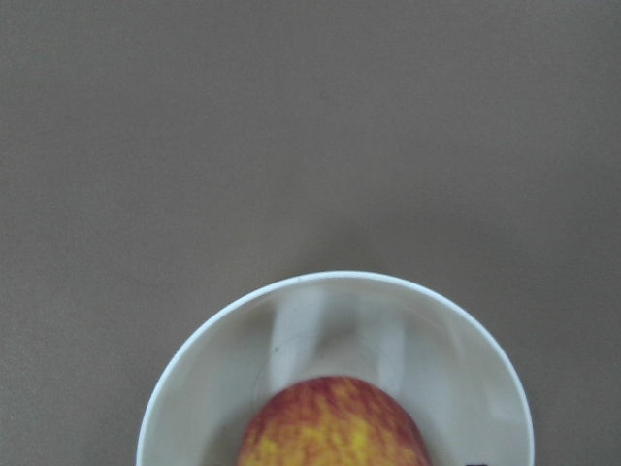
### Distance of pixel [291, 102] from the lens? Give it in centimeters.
Roughly 17.3 centimeters.

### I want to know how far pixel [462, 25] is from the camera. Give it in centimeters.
The depth is 17.5 centimeters.

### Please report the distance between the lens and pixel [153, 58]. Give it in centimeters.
16.9 centimeters from the camera.

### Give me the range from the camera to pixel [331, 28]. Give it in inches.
It's about 6.8 inches away.

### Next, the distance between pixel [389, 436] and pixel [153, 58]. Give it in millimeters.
Just about 156 millimeters.

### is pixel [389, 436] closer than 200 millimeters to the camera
yes

